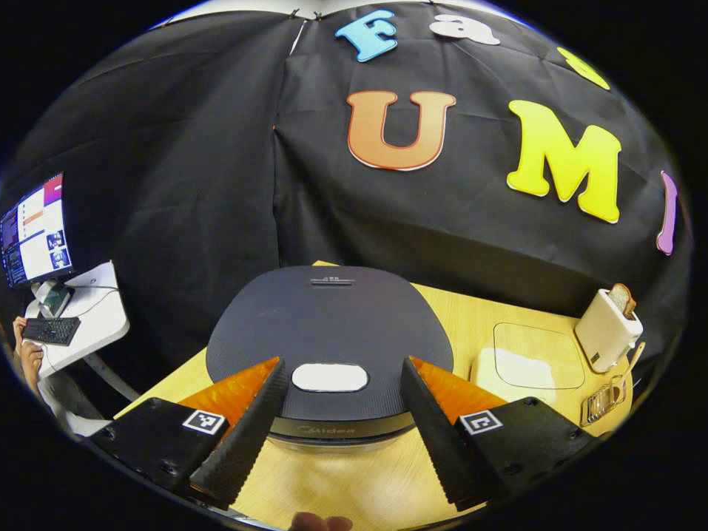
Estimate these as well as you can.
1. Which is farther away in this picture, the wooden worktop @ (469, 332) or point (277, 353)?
The wooden worktop @ (469, 332)
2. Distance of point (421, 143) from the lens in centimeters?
49.8 cm
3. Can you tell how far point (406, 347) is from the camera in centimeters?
16.9 cm
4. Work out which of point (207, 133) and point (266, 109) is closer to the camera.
Point (207, 133)
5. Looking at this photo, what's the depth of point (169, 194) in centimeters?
53.5 cm
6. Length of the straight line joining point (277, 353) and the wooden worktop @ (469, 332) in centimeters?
44.3 cm
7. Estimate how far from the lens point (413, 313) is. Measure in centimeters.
20.9 cm
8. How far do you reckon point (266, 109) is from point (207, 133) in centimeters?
23.3 cm
